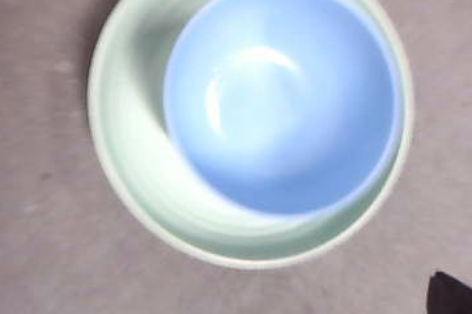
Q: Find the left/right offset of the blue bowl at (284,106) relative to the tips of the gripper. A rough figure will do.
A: 2 inches right
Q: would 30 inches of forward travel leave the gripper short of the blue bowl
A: no
